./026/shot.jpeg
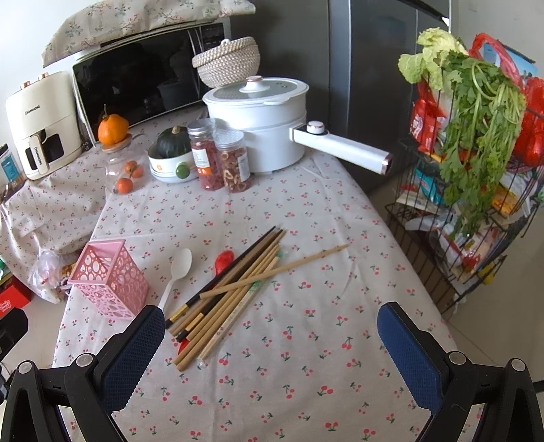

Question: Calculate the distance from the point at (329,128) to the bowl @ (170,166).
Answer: Roughly 47.8 centimeters

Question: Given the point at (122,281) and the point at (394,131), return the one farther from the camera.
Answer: The point at (394,131)

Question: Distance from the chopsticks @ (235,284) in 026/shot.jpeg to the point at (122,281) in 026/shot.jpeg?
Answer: Roughly 16.0 centimeters

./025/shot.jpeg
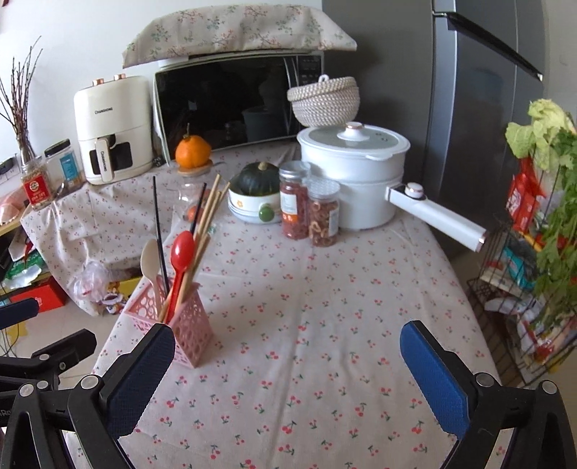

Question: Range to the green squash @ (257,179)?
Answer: Roughly 56.1 centimeters

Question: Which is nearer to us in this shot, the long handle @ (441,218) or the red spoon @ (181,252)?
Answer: The red spoon

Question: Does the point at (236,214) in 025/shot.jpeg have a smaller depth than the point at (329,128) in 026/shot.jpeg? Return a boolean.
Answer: True

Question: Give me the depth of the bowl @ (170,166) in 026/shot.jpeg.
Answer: Roughly 51.6 centimeters

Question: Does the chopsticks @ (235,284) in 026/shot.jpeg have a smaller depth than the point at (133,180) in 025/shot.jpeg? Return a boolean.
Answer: True

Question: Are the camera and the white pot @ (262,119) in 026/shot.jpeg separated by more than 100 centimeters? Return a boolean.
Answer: False

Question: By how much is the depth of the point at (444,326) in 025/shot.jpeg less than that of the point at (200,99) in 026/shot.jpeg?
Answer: 33.3 centimeters

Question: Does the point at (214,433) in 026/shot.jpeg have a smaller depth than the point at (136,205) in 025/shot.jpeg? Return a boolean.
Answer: True

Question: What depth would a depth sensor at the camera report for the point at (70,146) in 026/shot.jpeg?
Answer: Roughly 54.0 centimeters

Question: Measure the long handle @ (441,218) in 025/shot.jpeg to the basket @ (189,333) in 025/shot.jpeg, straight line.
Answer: Roughly 43.1 centimeters

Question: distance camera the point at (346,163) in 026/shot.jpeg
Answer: Roughly 78.6 centimeters

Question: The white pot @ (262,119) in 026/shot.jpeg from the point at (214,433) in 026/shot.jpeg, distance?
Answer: Roughly 51.0 centimeters

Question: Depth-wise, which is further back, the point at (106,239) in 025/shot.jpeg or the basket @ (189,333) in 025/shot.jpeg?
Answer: The point at (106,239) in 025/shot.jpeg

